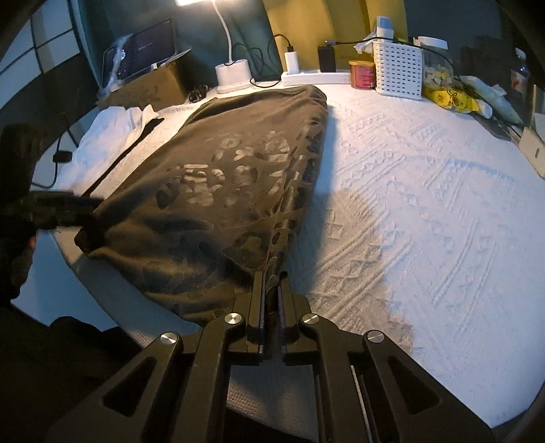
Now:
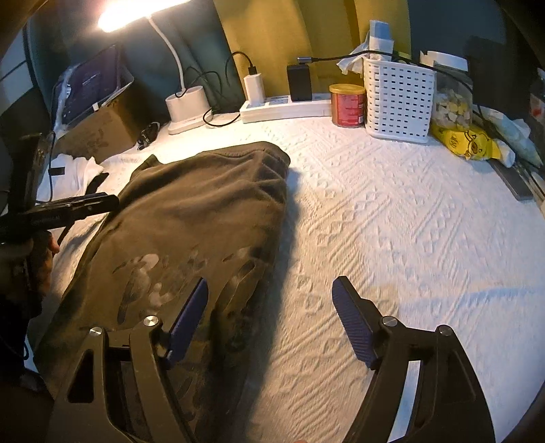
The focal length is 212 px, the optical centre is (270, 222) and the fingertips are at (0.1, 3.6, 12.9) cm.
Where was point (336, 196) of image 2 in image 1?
[358, 116]
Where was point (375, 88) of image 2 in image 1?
[380, 60]
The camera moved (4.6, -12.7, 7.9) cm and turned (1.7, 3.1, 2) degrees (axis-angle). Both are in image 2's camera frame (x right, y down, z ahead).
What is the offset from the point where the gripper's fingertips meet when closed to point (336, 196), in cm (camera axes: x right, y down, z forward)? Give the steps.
Same point in image 1: (358, 116)
Lens distortion: too large to triangulate
Depth ≈ 19.1 cm
Right of the camera ≈ 6.2 cm
Down from the camera ≈ -2.4 cm
From the fingertips = (right, down, depth) - fingertips = (6.2, -2.4, 19.1) - (0.1, 3.6, 12.9) = (6.1, -6.0, 6.2) cm
Would closing now pinch that exact spot? no
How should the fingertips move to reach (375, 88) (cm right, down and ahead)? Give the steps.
Same point in image 1: (380, 60)
Lens distortion: too large to triangulate
Depth ≈ 20.2 cm
Right of the camera ≈ 13.2 cm
Down from the camera ≈ -16.8 cm
From the fingertips = (right, down, depth) - fingertips = (13.2, -16.8, 20.2) - (0.1, 3.6, 12.9) = (13.1, -20.4, 7.3) cm
Would closing now pinch that exact spot? no
